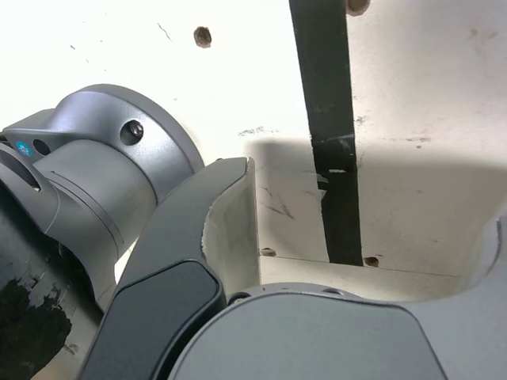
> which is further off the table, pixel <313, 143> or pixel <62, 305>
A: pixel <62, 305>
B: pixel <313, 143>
A
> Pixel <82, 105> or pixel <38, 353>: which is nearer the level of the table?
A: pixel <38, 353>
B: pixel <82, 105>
B
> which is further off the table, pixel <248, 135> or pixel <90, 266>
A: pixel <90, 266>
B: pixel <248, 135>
A
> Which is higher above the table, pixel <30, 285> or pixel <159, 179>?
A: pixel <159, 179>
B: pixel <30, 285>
B
